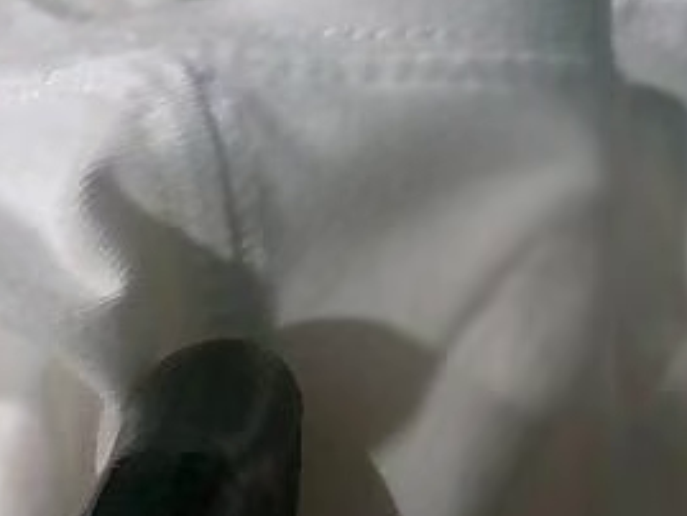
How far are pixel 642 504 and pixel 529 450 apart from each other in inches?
0.73

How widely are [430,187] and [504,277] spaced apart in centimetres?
1.2

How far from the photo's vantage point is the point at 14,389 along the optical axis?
0.108 meters

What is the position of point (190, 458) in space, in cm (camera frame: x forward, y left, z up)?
(7.5, 1.1, -1.5)

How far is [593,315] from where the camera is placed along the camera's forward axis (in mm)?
111

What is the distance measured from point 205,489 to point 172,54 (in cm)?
4.9

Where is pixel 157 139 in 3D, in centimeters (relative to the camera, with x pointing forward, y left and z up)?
(10.0, 1.7, 1.1)

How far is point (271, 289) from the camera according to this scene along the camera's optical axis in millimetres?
104

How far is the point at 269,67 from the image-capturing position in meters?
0.104

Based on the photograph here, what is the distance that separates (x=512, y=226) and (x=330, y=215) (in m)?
0.019

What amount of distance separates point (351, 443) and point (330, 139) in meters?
0.031

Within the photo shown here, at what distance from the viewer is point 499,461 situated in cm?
10.7

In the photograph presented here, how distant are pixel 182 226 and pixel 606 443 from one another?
0.172 feet

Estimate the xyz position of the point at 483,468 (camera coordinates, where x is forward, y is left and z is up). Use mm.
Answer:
(106, -15, -22)

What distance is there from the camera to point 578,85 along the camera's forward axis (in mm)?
111

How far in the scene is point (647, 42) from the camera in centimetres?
16.6

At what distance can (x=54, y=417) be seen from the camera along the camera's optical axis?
107 mm

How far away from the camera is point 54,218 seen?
3.93 inches
